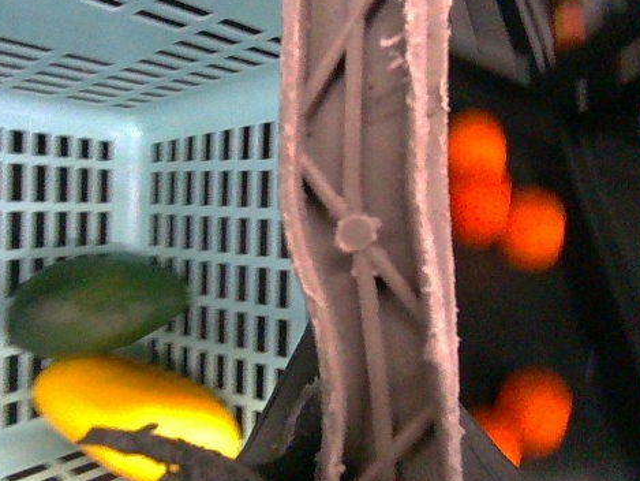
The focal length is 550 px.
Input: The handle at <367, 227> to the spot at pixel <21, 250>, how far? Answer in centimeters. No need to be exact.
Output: About 31 centimeters apart.
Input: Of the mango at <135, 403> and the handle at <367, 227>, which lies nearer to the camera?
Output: I'd say the handle.
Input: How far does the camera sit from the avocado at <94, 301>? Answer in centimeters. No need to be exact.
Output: Estimated at 30 centimeters.
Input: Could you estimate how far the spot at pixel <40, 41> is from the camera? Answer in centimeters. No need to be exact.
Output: Its depth is about 23 centimeters.
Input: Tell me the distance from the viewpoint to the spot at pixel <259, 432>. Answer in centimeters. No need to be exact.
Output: Roughly 7 centimeters.
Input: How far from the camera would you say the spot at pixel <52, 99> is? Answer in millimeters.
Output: It's roughly 311 millimeters from the lens.
